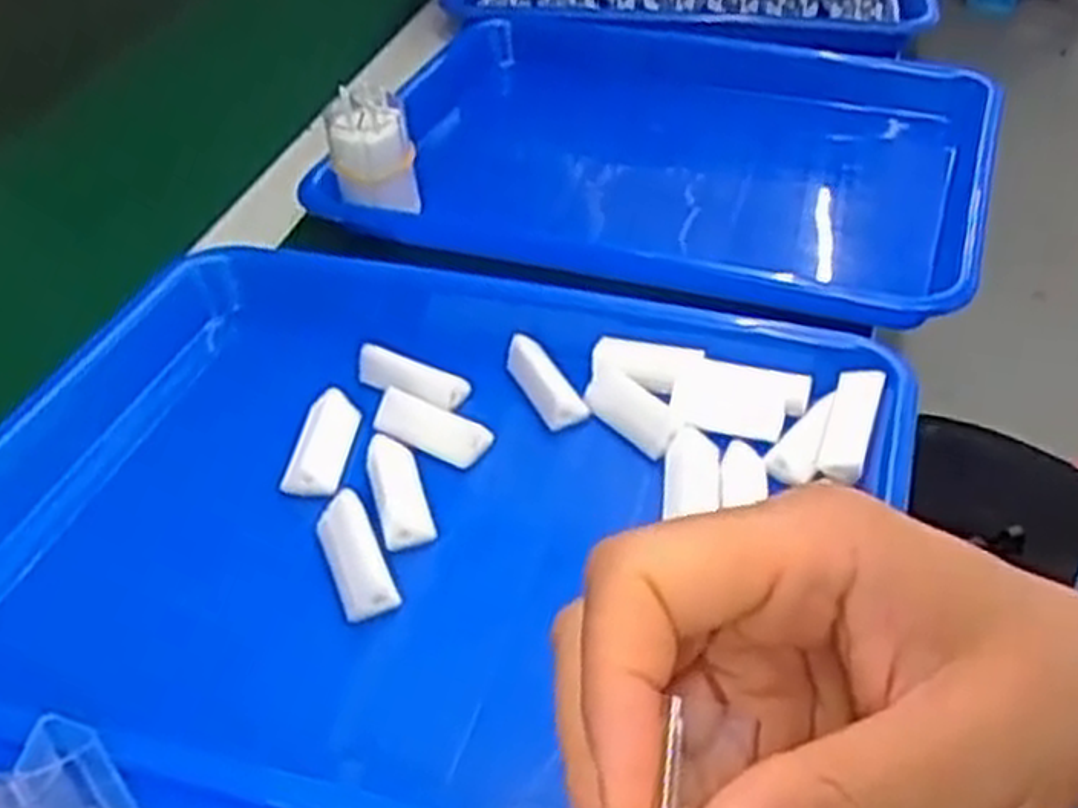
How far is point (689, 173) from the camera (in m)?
0.603
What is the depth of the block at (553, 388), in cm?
47.8
